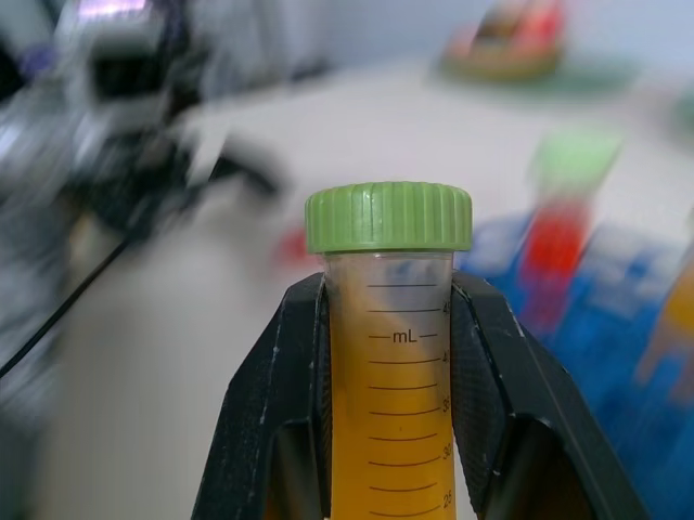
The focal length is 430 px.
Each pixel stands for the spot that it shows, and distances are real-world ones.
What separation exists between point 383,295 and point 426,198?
0.020m

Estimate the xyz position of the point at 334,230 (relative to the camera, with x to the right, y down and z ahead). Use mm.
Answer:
(-2, -5, 82)

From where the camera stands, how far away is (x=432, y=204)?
3.16 inches

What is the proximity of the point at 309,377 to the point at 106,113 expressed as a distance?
0.238m

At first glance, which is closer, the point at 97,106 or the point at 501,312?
the point at 501,312

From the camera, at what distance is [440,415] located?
0.282 feet

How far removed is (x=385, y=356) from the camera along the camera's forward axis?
0.269ft

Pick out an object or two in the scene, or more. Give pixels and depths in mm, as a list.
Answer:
- yellow-orange tube (392,369): 82 mm

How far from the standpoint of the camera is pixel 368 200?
7.9 cm

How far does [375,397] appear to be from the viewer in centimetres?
8.3

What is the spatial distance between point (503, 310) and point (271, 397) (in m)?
0.044

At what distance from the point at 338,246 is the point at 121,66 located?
0.709ft

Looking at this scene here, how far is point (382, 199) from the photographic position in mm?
79

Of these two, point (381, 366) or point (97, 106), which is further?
point (97, 106)

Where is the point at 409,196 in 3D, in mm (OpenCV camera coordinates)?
(12, -11, 79)

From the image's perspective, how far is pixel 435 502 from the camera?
87 millimetres

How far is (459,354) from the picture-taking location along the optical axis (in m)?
0.081

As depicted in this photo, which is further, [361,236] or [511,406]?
[361,236]
